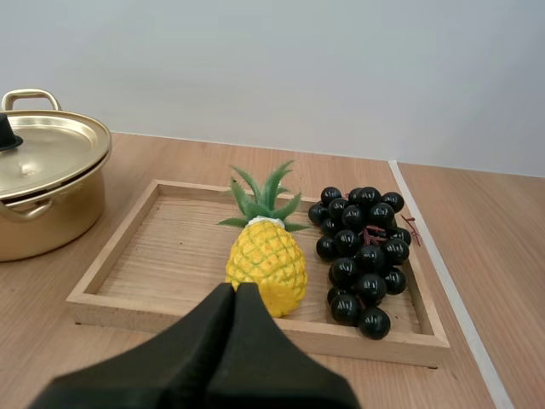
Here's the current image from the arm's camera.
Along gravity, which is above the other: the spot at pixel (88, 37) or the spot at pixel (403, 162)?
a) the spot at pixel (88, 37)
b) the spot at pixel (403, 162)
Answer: a)
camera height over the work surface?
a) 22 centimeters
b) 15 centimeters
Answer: a)
